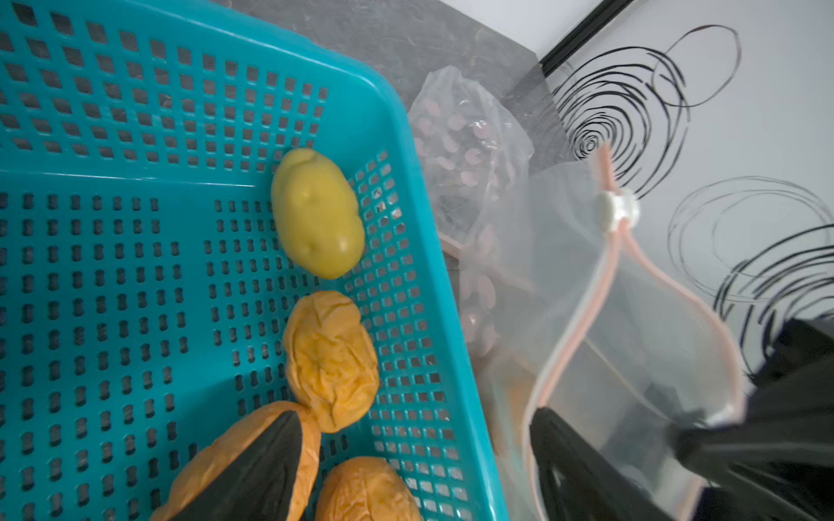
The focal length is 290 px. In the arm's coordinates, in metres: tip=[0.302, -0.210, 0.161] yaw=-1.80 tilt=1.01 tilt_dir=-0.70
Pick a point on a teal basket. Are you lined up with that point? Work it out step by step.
Teal basket: pixel (160, 100)
Spot straight below the gripper: (291, 406)
Offset right in the image ≈ -0.109 m
Offset up in the image ≈ 0.154 m
Image right, in the arm's axes = (cos(yaw), sin(yaw)) = (cos(-1.80), sin(-1.80)) = (-0.227, -0.974)
Image up, in the arm's axes = (-sin(yaw), cos(yaw)) = (0.974, -0.227)
Move = offset right × image right + offset up × image up = -0.109 × (-0.227, -0.974) + 0.154 × (0.974, -0.227) = (0.175, 0.071) m
Goal = tip + move = (0.302, -0.210) + (0.175, 0.071) = (0.477, -0.139) m
Length of the move = √(0.175² + 0.071²) = 0.189 m
Lined up (within 0.02 m)? 0.189 ≥ 0.02, so no
